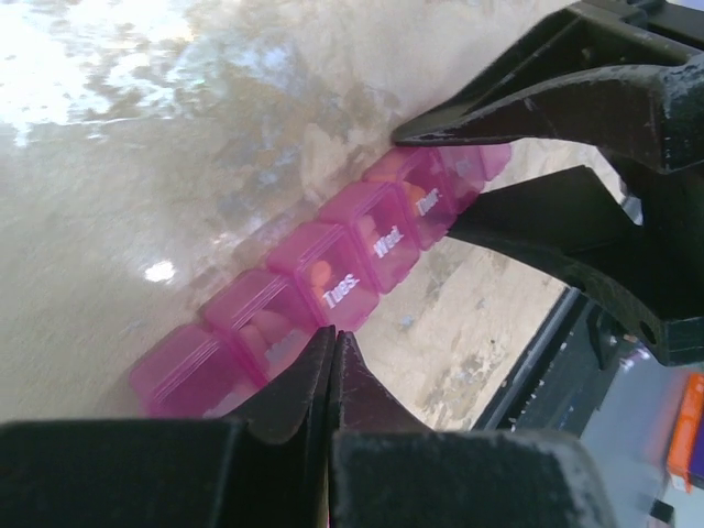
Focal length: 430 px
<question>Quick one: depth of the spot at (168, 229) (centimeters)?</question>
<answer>13.3</answer>
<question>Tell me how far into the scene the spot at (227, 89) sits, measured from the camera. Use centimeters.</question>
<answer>13.9</answer>
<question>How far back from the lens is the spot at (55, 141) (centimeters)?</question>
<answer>11.1</answer>
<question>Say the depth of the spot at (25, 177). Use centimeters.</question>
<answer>10.7</answer>
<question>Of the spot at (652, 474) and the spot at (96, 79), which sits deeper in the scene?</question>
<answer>spot at (652, 474)</answer>
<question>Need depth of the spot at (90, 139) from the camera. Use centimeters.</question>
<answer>11.6</answer>
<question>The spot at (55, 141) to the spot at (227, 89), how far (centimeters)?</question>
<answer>5.3</answer>
